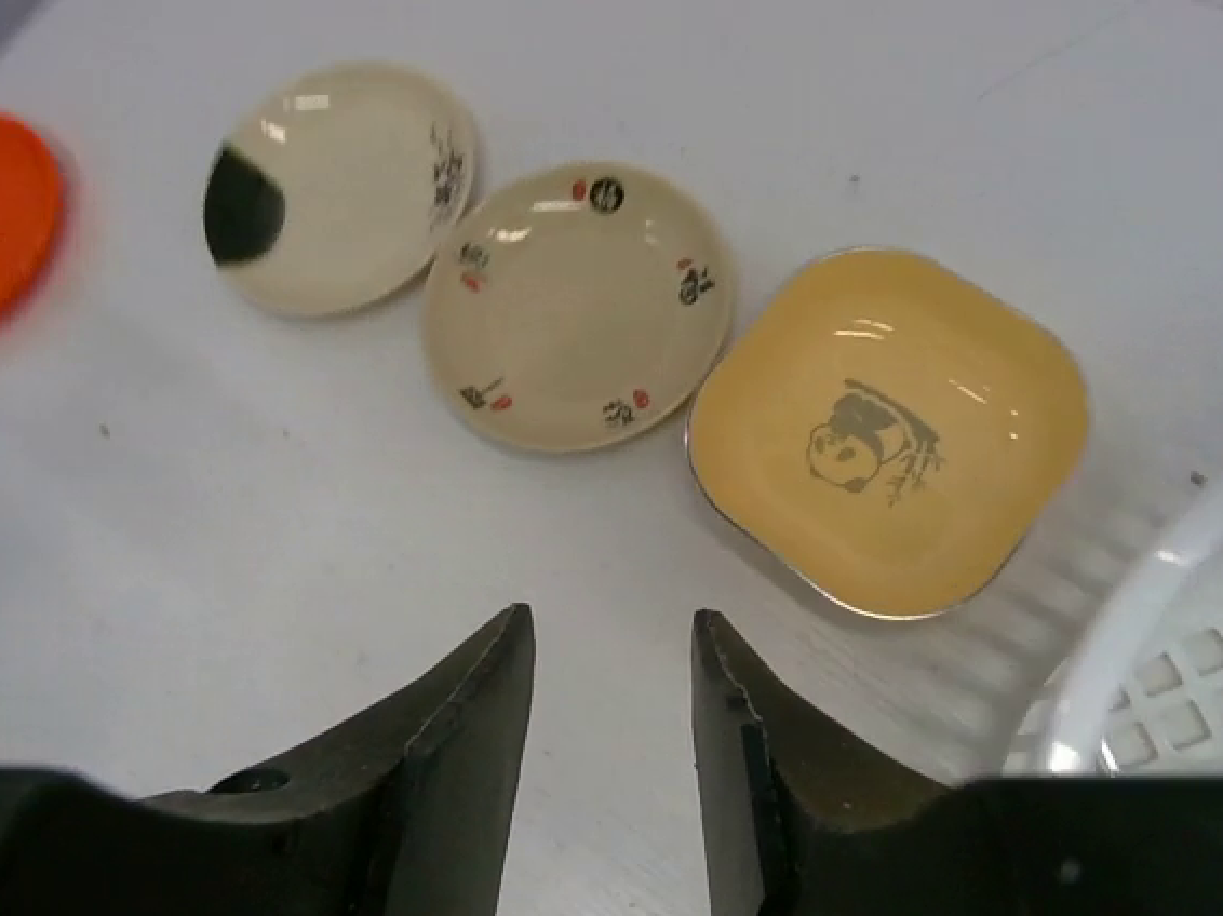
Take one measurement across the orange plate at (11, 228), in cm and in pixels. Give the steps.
True size ≈ 11.6 cm
Endpoints: (11, 117), (11, 312)
Apparent size = 312 - 117 = 195 px
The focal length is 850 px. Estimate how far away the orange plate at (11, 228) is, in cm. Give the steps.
Depth = focal length × true size / apparent size = 850 × 11.6 / 195 = 50.6 cm
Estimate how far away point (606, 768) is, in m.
0.363
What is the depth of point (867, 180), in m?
0.409
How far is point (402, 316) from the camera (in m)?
0.432
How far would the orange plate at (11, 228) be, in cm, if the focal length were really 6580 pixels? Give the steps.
Depth = focal length × true size / apparent size = 6580 × 11.6 / 195 = 391.4 cm
